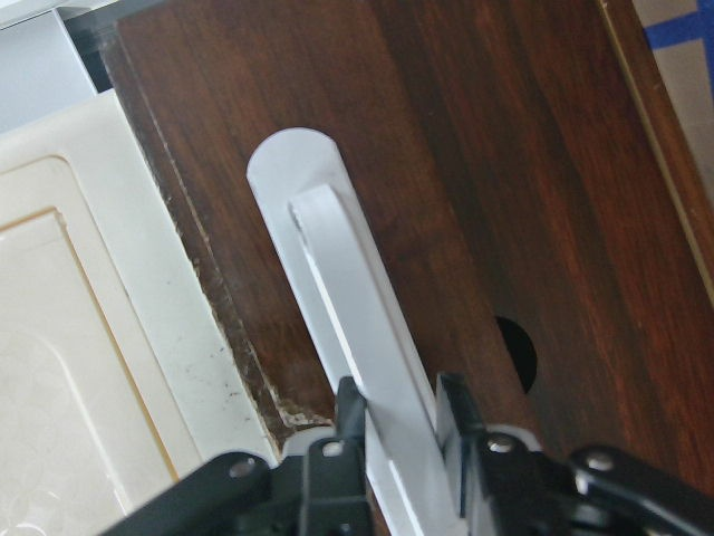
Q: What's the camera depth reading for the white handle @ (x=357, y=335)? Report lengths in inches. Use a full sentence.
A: Looking through the camera, the white handle @ (x=357, y=335) is about 5.7 in away.
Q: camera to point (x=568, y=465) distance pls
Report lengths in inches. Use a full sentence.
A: The depth of point (x=568, y=465) is 4.1 in.
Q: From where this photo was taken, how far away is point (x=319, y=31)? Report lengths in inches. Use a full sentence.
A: Along the camera's viewing axis, point (x=319, y=31) is 7.1 in out.
